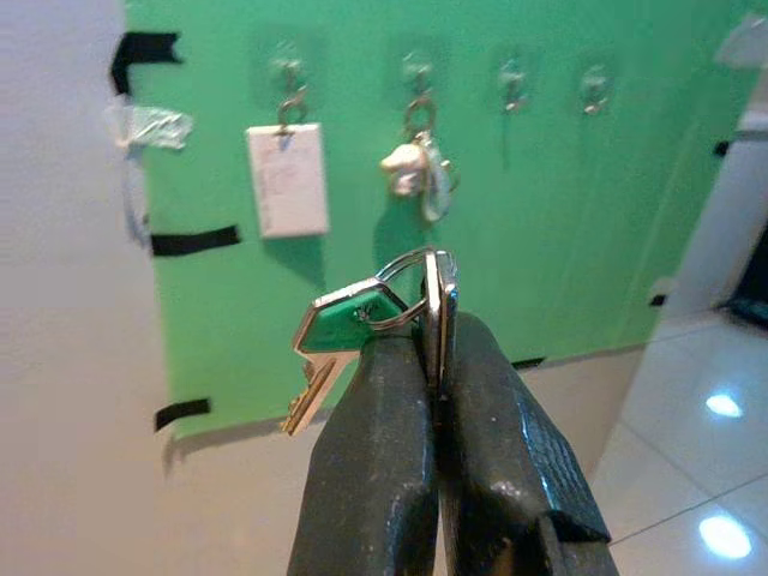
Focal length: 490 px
<question>Can you tell whether the white tag at pixel x=286, y=162 is broader than 7 centimetres?
A: Yes
B: No</question>
<answer>B</answer>
<question>What would a ruler say the white tag at pixel x=286, y=162 is, lengthwise?
A: 3.3 centimetres
B: 6.4 centimetres
C: 1.7 centimetres</question>
<answer>B</answer>
<question>Say how far the small key at pixel x=331, y=335 is from the white tag at pixel x=286, y=162.
A: 23.1 centimetres
B: 2.2 centimetres
C: 10.6 centimetres
D: 4.9 centimetres</question>
<answer>A</answer>
